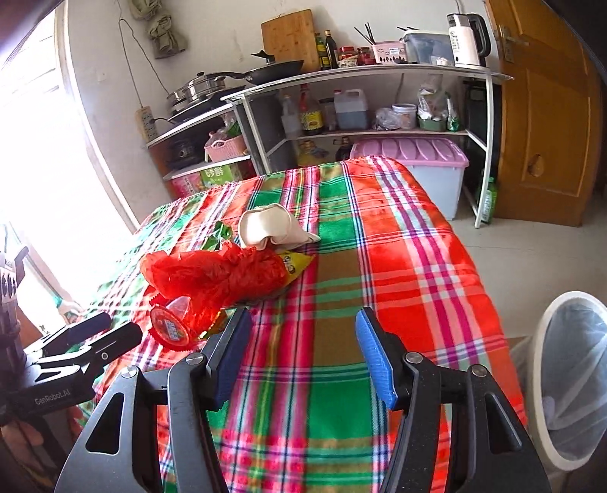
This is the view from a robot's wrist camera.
For pixel column 502, row 243 and the red plastic bag seen at column 216, row 275, how much farther from the camera is the first? Answer in m. A rough figure will do.
Answer:
around 0.61 m
the pink-lidded box seen at column 414, row 152 vs the yellow wrapper seen at column 296, row 264, which is further away
Answer:
the pink-lidded box
Say the depth of pixel column 321, row 175. Answer in m. A rough figure will do.
Answer:
around 0.40 m
